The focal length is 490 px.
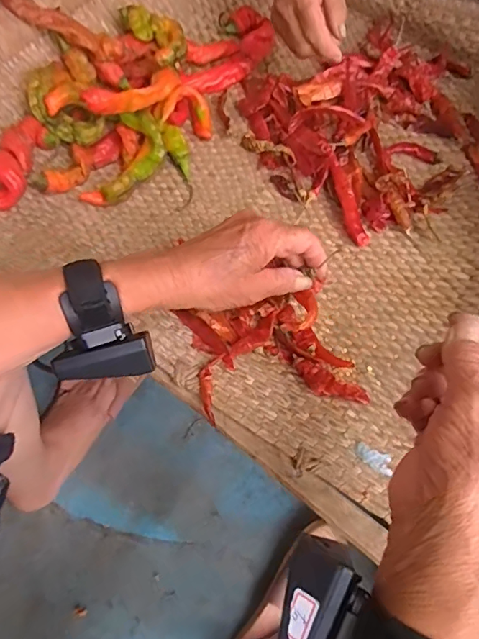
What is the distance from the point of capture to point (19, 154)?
1.501ft

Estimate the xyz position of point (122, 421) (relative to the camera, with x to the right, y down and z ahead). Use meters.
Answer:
(-0.183, 0.161, 0.769)

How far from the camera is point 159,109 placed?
52.2cm

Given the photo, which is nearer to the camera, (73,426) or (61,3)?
(61,3)

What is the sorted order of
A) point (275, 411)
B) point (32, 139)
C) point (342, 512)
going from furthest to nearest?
point (32, 139) > point (275, 411) > point (342, 512)

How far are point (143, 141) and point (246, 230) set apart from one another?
0.23 m

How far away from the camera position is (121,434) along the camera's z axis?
0.76 meters

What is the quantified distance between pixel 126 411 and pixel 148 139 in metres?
0.43

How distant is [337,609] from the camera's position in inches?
8.92

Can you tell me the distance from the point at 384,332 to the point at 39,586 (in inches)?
23.01

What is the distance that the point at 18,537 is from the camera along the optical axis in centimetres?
69.1

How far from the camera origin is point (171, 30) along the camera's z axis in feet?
1.76

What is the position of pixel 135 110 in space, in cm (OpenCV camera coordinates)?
(-10.3, -20.8, 50.3)

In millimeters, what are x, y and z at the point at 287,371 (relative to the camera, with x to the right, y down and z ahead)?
(41, 45, 411)

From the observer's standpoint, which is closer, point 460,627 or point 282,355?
point 460,627

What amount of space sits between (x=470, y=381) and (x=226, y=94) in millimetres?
460

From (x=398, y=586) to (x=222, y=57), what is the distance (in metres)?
0.57

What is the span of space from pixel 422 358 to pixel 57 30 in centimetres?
45.4

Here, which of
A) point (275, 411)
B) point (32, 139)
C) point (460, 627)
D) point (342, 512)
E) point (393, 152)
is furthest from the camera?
point (393, 152)

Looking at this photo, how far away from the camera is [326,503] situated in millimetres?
354

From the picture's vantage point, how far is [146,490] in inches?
28.88

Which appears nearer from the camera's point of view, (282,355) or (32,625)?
(282,355)

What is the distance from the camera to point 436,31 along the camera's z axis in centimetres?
60.1
